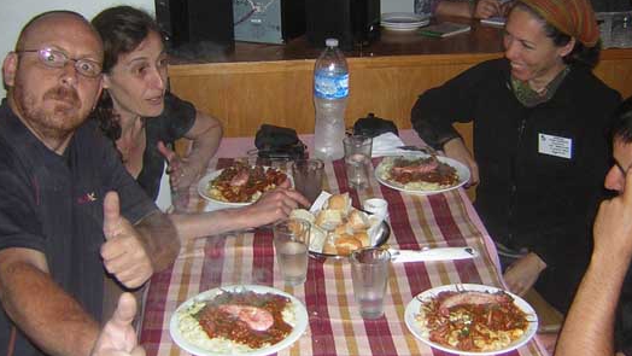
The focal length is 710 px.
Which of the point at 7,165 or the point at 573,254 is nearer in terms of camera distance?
the point at 7,165

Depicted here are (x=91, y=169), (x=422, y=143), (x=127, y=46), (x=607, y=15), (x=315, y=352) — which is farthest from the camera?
(x=607, y=15)

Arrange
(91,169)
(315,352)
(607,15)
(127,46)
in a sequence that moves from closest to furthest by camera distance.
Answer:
(315,352)
(91,169)
(127,46)
(607,15)

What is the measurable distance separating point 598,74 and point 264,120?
4.90 ft

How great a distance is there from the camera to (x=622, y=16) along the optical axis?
358 centimetres

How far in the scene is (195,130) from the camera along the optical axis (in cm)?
266

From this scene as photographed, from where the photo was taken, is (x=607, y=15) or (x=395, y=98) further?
(x=607, y=15)

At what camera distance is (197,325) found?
1491mm

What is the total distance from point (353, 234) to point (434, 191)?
0.43 metres

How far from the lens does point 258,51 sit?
310cm

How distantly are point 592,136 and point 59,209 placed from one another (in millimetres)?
1743

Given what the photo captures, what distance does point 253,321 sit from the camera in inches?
58.7

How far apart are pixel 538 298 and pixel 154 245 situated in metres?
1.35

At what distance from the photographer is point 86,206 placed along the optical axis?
1.80m

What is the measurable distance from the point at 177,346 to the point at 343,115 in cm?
165

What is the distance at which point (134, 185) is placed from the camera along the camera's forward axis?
2004 millimetres

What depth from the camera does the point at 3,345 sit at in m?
1.57

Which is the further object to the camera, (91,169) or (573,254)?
(573,254)

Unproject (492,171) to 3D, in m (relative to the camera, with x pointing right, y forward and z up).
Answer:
(0.67, 2.69, 0.02)

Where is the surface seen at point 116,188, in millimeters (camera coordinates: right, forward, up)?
(-545, 1962, -30)

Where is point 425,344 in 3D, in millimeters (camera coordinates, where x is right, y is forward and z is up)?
(225, 1472, -344)

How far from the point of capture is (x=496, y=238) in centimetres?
268

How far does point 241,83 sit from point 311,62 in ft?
1.01
